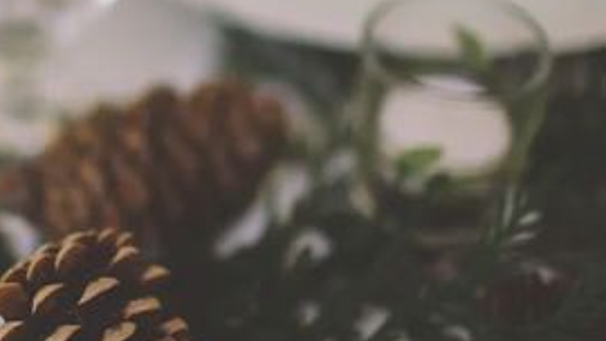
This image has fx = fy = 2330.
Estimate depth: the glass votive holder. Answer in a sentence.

The glass votive holder has a depth from the camera of 65.9 cm.

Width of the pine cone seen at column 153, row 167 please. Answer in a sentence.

The true width of the pine cone seen at column 153, row 167 is 4.5 cm.

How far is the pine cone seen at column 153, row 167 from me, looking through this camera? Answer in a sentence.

The photo places the pine cone seen at column 153, row 167 at a depth of 65.8 cm.

